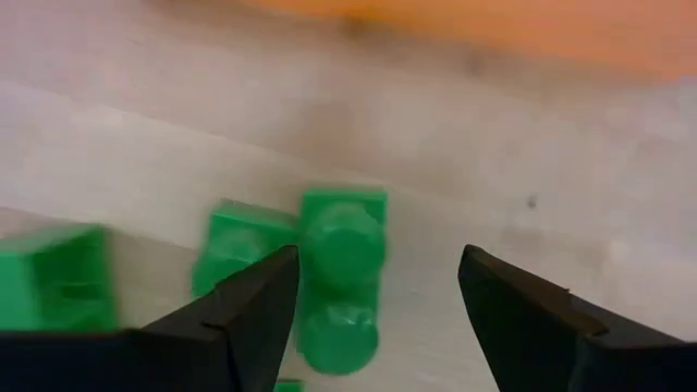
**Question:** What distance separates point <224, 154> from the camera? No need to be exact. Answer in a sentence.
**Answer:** I'd estimate 14 cm.

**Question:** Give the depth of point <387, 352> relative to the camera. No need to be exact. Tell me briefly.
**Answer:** About 16 cm.

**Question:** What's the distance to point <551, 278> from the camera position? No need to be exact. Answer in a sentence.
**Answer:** It's roughly 16 cm from the lens.

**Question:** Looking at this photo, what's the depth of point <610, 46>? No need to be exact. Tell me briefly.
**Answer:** Somewhere near 14 cm.

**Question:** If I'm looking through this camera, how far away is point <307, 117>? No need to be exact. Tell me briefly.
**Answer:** Close to 14 cm.

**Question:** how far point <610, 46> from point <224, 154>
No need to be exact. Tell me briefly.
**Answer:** Just about 16 cm.

